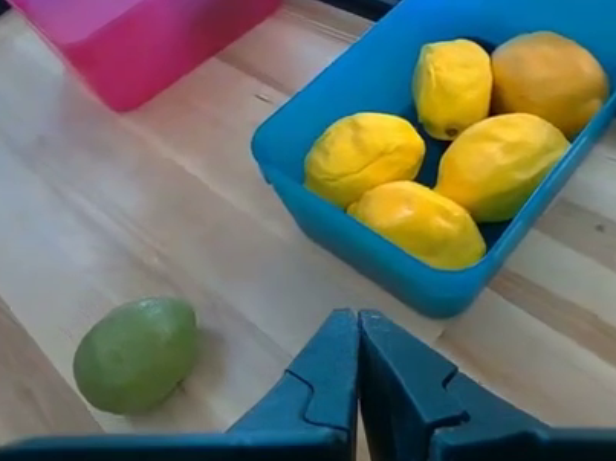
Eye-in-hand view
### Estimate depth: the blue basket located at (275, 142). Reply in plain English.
The blue basket located at (275, 142) lies at roughly 253 millimeters from the camera.

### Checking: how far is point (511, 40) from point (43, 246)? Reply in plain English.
The distance of point (511, 40) from point (43, 246) is about 311 millimeters.

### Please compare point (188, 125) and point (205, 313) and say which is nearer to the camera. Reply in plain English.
Looking at point (188, 125) and point (205, 313), the camera sits closer to point (205, 313).

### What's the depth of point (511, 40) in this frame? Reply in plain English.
Point (511, 40) appears at a camera distance of 284 millimeters.

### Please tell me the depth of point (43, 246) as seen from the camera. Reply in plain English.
Relative to the camera, point (43, 246) sits at a depth of 316 millimeters.

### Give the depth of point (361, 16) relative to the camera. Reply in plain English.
Seen from the camera, point (361, 16) lies at a depth of 385 millimeters.

